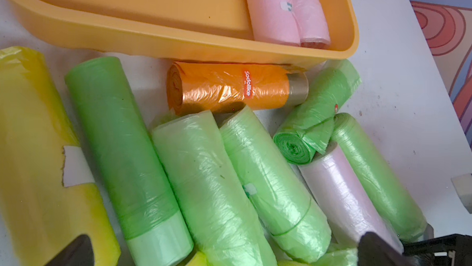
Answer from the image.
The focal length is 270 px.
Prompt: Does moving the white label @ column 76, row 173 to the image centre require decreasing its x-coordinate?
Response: No

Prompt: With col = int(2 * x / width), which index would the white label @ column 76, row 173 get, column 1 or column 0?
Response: Column 0

